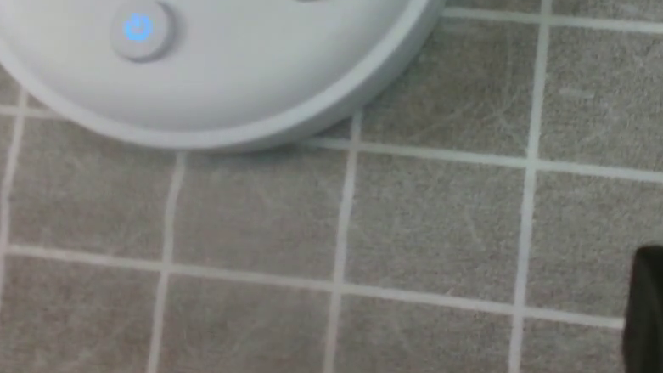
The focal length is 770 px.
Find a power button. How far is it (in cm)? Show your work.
Location: (141, 31)
Endpoints: (110, 29), (174, 29)
Size in the image = 174 - 110 = 64 px
Real size ≈ 1.6 cm
Depth = focal length × real size / size in the image = 770 × 1.6 / 64 = 19.2 cm
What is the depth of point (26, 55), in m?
0.191
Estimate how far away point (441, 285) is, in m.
0.202
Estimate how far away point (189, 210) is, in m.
0.210
